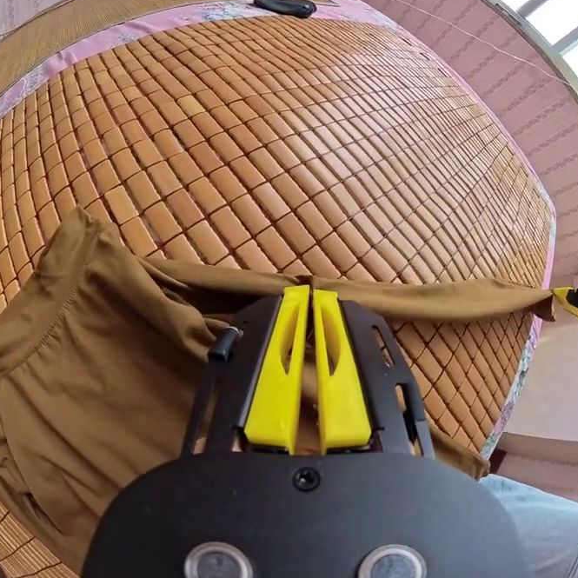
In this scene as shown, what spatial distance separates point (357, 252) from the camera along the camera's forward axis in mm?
248

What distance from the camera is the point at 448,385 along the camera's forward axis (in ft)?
0.784

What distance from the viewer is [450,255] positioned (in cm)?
28.5

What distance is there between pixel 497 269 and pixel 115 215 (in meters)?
0.528

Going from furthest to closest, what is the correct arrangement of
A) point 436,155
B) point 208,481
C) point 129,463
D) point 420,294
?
point 436,155 → point 420,294 → point 129,463 → point 208,481

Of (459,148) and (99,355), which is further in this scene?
(459,148)

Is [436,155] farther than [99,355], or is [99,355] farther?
[436,155]

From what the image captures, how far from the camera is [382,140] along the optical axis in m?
0.308

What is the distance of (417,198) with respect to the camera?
298 millimetres

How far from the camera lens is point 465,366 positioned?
0.254m

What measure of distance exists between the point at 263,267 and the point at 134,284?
113 mm

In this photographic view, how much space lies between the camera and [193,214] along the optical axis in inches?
8.52

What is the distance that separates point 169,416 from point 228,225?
6.78 inches

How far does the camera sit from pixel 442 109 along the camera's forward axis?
1.312 feet

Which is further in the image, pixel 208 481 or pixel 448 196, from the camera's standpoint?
pixel 448 196

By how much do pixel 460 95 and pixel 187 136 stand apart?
0.789 m

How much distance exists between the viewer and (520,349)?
30.4 cm

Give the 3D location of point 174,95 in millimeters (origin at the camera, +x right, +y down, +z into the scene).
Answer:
(-153, -243, 237)

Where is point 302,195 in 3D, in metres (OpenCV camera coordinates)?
(0.012, -0.099, 0.248)

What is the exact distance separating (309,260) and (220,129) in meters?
0.185

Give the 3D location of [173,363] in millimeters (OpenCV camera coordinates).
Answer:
(-93, 59, 180)

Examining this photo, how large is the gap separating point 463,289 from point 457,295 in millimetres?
19

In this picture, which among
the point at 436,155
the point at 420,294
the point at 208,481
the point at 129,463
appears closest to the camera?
the point at 208,481
